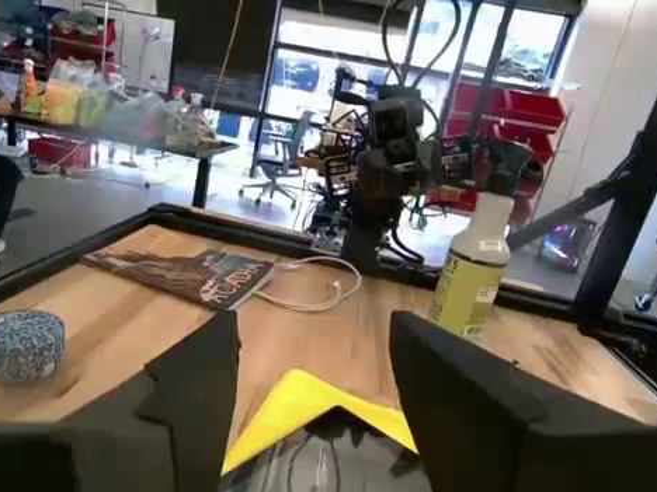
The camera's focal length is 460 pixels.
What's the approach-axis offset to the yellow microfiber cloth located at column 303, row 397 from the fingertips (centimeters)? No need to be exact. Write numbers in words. Twenty-four centimetres.
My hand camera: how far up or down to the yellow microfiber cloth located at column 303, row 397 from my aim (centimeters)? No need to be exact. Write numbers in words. Twenty centimetres down.
